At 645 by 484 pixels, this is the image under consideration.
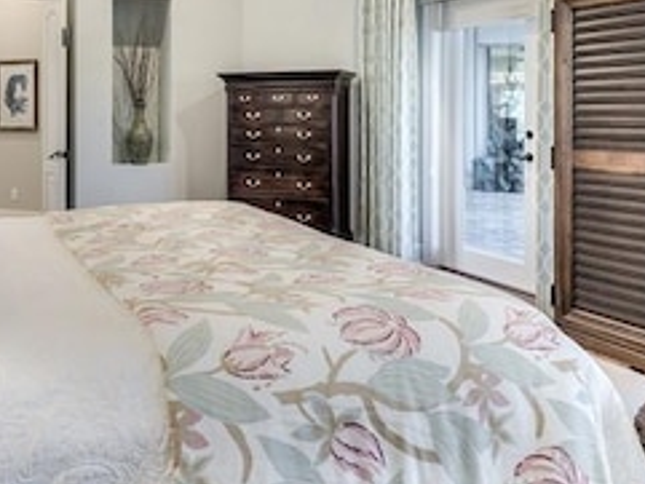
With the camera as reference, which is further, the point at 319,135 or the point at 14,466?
the point at 319,135

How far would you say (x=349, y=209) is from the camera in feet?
17.5

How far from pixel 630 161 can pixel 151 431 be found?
261 centimetres

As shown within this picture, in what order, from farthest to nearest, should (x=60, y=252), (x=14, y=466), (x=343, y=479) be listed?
(x=60, y=252)
(x=343, y=479)
(x=14, y=466)

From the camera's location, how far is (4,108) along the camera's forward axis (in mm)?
6463

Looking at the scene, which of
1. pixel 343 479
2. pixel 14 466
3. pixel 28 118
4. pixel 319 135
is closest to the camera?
pixel 14 466

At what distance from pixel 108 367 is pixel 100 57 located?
416cm

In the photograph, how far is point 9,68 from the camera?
6408 millimetres

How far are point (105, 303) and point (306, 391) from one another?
0.53 meters

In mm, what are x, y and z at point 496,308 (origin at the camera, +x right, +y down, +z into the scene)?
(319, 115, 1528)

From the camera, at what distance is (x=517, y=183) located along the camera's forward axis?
15.5ft

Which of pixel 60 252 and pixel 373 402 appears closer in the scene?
pixel 373 402

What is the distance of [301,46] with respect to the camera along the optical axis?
547 centimetres

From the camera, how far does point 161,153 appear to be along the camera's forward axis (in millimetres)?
5344

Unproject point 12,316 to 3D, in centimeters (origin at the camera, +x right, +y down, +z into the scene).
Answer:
(-62, 15, 135)

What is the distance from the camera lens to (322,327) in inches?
53.6

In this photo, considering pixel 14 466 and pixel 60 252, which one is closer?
pixel 14 466

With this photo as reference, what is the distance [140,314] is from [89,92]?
3.88 m

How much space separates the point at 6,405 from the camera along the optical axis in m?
1.02

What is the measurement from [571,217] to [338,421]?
246cm

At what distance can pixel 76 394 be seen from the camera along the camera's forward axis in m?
1.09

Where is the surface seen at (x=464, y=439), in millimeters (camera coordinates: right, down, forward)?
(218, 318, 1346)

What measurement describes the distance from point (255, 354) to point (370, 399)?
0.20 m
